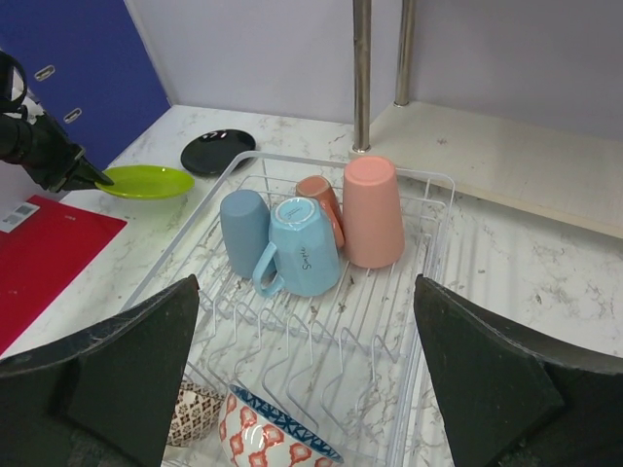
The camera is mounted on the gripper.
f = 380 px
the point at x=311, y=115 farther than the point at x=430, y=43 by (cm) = 19.8
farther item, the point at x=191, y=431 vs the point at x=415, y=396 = point at x=415, y=396
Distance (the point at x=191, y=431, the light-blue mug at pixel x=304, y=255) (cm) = 20.5
